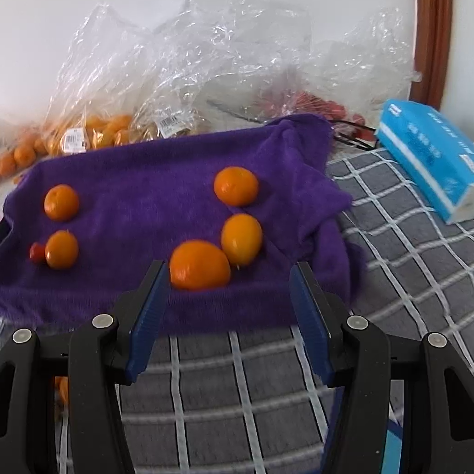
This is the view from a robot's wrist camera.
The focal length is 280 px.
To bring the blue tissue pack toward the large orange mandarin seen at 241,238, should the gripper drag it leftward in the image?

yes

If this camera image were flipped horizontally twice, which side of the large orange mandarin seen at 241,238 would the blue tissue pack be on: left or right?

right

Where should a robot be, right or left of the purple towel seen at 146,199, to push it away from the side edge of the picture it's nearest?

left

